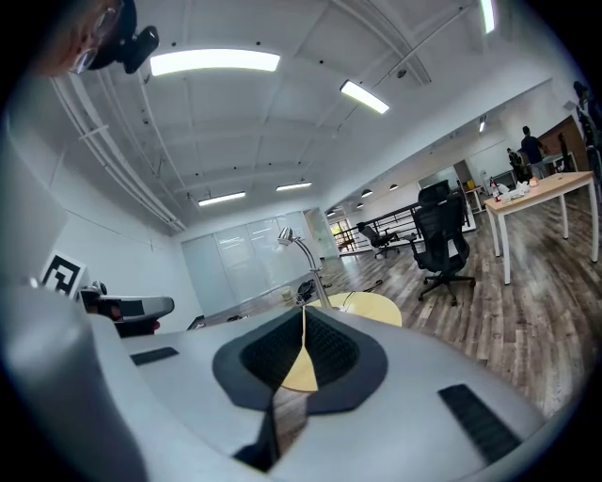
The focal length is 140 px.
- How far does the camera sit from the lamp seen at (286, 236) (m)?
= 0.55
